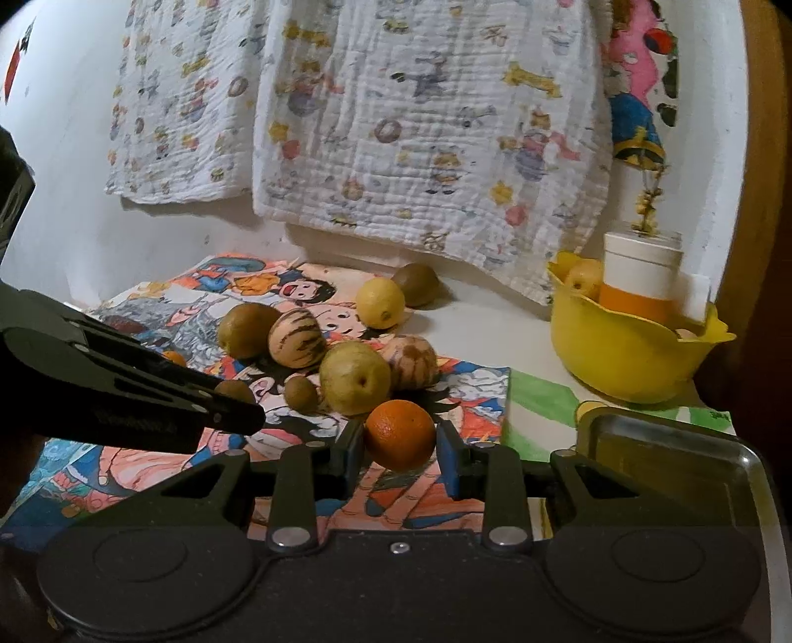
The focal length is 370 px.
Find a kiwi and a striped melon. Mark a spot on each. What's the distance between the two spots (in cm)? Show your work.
Kiwi: pixel (419, 282), depth ~ 45.7 cm
Striped melon: pixel (298, 344), depth ~ 30.1 cm
Difference across the image ~ 13.3 cm
Depth difference = 45.7 - 30.1 = 15.6 cm
Distance = sqrt(difference across the image**2 + depth difference**2) = sqrt(13.3**2 + 15.6**2) = 20.5 cm
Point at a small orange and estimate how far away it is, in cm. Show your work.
Pixel: (400, 432)
Opposite edges: (399, 399), (399, 471)
Apparent size = 471 - 399 = 72 px
Real size ~ 2.9 cm
Distance from the camera = focal length * real size / apparent size = 370 * 2.9 / 72 = 14.9 cm
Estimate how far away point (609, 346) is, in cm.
27.7
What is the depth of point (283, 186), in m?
0.443
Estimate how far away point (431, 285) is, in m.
0.465
